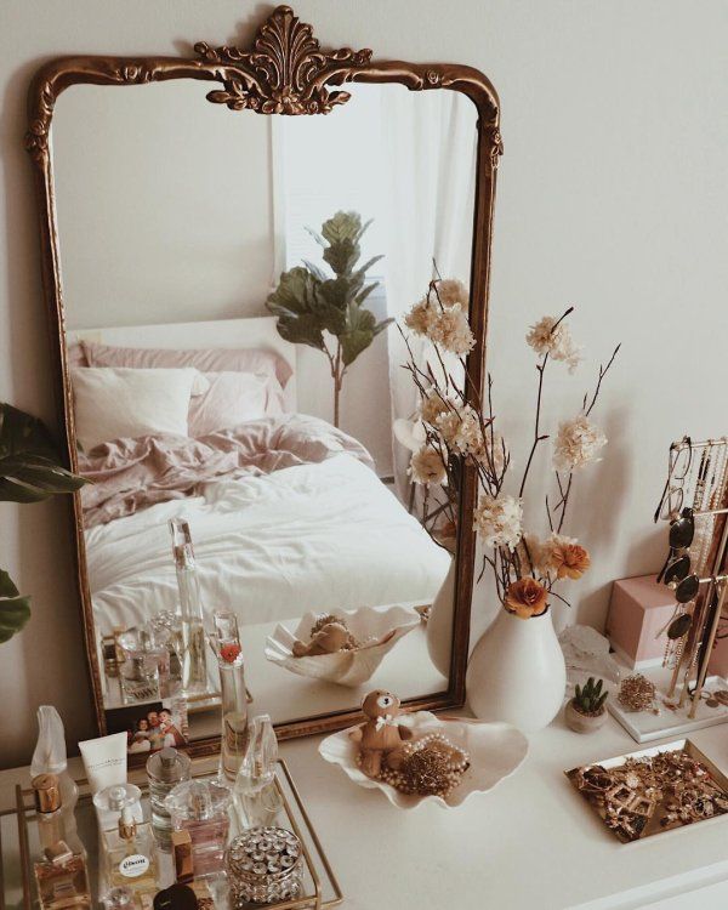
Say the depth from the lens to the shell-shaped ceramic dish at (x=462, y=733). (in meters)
1.74

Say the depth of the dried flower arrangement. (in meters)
1.69

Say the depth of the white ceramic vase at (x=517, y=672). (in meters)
1.75

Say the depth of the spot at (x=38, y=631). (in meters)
1.68

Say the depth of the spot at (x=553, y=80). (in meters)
1.65

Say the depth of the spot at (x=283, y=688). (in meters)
1.78

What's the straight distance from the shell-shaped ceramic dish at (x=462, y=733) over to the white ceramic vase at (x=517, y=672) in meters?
0.10

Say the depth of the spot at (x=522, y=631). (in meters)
1.75

